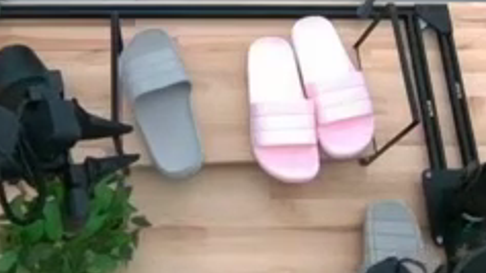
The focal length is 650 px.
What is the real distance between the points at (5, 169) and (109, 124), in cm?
13.2
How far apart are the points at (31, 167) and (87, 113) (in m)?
0.09
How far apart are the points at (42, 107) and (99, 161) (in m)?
0.09
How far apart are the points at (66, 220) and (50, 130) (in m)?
0.10
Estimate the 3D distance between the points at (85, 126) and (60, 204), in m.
0.10
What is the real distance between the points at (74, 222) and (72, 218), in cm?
0.5
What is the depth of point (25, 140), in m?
0.69
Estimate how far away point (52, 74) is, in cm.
73.3
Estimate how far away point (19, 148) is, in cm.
68.0
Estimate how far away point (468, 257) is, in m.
0.64
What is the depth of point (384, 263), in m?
0.82
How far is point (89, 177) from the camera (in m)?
0.70
